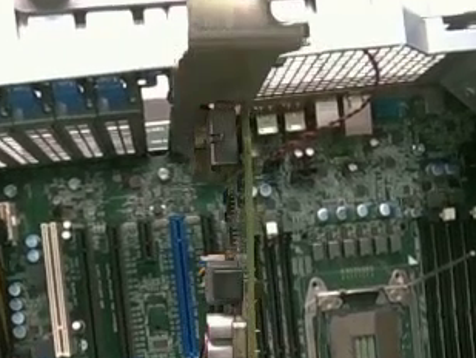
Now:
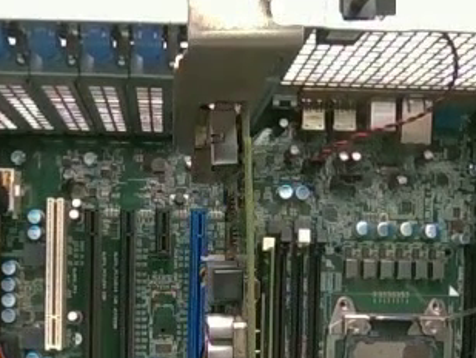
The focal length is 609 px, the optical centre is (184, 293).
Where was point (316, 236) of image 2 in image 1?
[282, 227]
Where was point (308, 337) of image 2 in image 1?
[288, 317]
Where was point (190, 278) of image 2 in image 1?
[176, 278]
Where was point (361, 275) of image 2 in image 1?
[327, 256]
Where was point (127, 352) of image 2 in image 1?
[128, 351]
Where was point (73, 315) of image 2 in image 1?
[76, 324]
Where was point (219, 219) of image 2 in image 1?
[195, 223]
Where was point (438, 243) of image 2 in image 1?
[393, 219]
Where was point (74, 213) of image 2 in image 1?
[66, 234]
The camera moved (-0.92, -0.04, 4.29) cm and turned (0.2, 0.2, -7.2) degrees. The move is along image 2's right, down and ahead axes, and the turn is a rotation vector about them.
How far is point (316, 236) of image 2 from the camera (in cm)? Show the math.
In image 1: (282, 227)
Lens distortion: small
With the camera's turn undone = (282, 227) rotated by (-0.2, -0.2, 7.2) degrees = (287, 242)
Disparity in x = 287 - 316 = -29 px
Pixels from centre = 287 - 184 = 103 px
Depth = (focal length * move right - pixels from centre * move ahead) / disparity = (609 * (-0.92) - 103 * 4.29) / (-29) = (-560.28 - 441.87) / (-29) = -1002.15 / (-29) = 34.6 cm
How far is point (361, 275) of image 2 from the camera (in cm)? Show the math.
In image 1: (327, 256)
Lens distortion: small
With the camera's turn undone = (327, 256) rotated by (-0.2, -0.2, 7.2) degrees = (328, 276)
Disparity in x = 328 - 361 = -33 px
Pixels from centre = 328 - 184 = 144 px
Depth = (focal length * move right - pixels from centre * move ahead) / disparity = (609 * (-0.92) - 144 * 4.29) / (-33) = (-560.28 - 617.76) / (-33) = -1178.04 / (-33) = 35.7 cm
